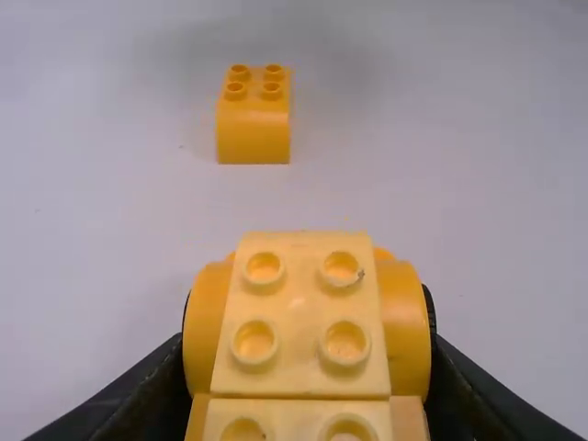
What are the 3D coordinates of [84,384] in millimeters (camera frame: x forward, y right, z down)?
(103, -63, 46)

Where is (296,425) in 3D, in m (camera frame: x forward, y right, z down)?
(0.060, -0.001, 0.034)

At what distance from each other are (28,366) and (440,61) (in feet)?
0.826

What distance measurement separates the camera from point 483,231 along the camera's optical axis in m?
0.139

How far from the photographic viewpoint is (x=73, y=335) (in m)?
0.112

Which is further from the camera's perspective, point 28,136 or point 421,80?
point 421,80

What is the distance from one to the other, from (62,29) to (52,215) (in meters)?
0.185

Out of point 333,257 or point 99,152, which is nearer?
point 333,257

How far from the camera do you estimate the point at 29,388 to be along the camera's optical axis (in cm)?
10.2

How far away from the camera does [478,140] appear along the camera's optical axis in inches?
6.86

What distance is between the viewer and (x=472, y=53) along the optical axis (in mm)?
231

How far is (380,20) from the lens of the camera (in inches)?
10.32

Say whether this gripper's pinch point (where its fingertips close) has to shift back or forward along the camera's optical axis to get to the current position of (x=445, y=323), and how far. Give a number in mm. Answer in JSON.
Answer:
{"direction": "forward", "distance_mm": 20}

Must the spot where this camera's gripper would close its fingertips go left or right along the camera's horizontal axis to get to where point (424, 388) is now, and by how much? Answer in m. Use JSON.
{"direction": "right", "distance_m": 0.026}

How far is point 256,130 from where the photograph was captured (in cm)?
15.4

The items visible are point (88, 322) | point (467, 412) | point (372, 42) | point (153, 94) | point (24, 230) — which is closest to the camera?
point (467, 412)

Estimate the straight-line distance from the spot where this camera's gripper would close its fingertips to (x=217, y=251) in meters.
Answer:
0.055

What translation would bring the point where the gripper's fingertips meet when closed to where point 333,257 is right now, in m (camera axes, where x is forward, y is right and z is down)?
(-0.013, 0.007, -0.027)

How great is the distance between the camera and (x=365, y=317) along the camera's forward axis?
0.072 metres

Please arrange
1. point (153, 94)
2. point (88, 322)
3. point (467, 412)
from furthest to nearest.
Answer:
point (153, 94)
point (88, 322)
point (467, 412)

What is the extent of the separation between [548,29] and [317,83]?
0.183 metres

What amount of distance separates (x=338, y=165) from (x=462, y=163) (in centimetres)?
5.7

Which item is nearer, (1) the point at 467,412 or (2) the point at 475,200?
(1) the point at 467,412

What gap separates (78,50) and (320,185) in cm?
19.6

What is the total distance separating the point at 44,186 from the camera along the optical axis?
15.3 centimetres

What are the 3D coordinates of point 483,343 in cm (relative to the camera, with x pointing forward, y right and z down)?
(11.1, 5.7, 3.7)

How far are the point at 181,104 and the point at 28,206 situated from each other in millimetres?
88
